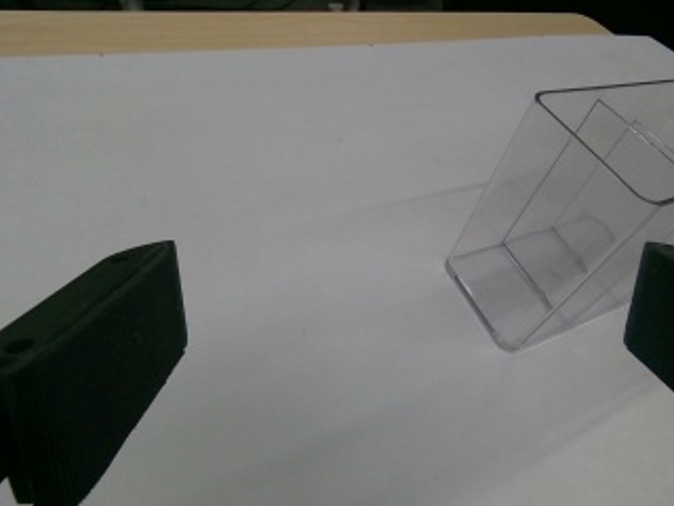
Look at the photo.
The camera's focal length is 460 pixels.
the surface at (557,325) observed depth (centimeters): 21
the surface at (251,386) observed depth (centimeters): 18
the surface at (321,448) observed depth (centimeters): 17
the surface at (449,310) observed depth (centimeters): 22
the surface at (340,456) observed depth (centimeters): 17
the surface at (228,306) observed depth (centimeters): 20
